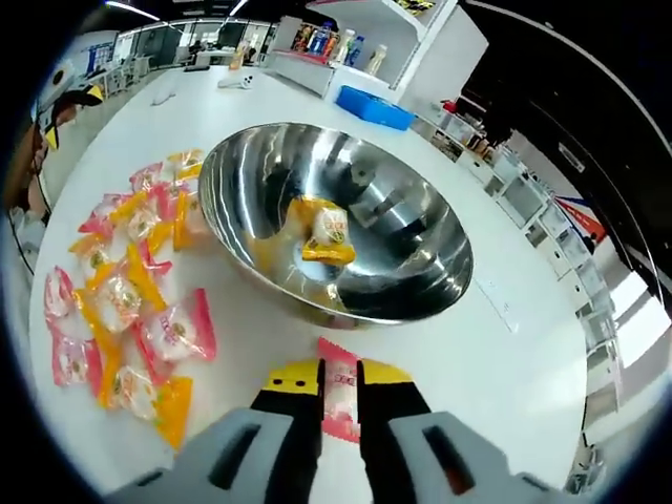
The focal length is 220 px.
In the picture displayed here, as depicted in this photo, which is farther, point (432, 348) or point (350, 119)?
point (350, 119)

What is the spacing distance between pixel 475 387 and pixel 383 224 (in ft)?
0.655

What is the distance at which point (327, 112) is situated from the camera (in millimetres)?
575

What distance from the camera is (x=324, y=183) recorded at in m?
0.212

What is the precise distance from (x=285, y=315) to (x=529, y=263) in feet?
2.228

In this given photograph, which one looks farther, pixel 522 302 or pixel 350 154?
pixel 522 302

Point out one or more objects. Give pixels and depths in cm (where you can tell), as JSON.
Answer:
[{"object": "blue tray", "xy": [376, 109], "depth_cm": 65.7}, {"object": "steel bowl", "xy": [420, 273], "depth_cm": 16.6}, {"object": "white table", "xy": [525, 389]}, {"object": "pink-wrapped marshmallow", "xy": [339, 394], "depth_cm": 13.4}]

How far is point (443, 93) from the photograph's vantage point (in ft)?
7.329

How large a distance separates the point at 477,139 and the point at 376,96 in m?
1.712

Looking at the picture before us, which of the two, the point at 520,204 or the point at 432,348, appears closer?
the point at 432,348

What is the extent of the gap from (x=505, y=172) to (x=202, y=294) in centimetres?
227.9

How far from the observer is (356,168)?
0.689 ft

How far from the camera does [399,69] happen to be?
28.95 inches

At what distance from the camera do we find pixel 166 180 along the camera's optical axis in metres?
0.170

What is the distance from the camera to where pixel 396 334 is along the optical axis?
0.187 m

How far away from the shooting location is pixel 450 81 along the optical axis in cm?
207.9

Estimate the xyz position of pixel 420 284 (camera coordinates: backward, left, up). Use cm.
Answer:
(-15.7, -5.5, -2.3)

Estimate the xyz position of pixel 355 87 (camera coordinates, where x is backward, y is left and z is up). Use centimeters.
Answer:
(-72.1, -3.6, 67.5)
